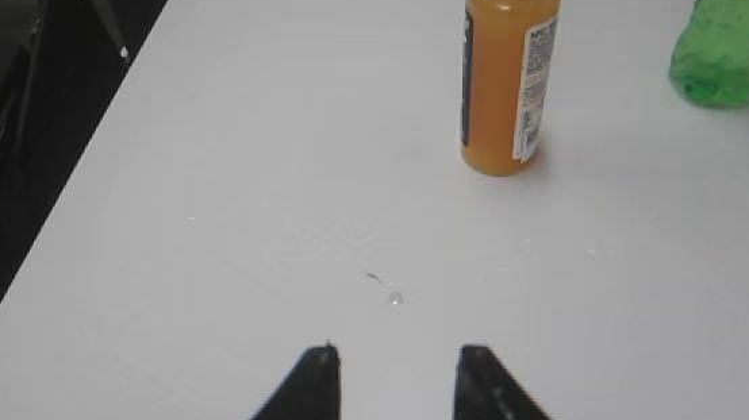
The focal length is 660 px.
Should a stitched panorama frame go on the right or left edge to reveal more space on the green bottle near <738, 8>'s side of the gripper?
(1) left
(2) right
-> (2)
Moving rightward in the image from the green bottle near <738, 8>, is the gripper heading away from or toward the orange juice bottle near <509, 62>?
(1) away from
(2) toward
-> (1)
For someone behind the camera facing the same way, is the orange juice bottle near <509, 62> on their left-hand side?
(1) yes
(2) no
-> (2)
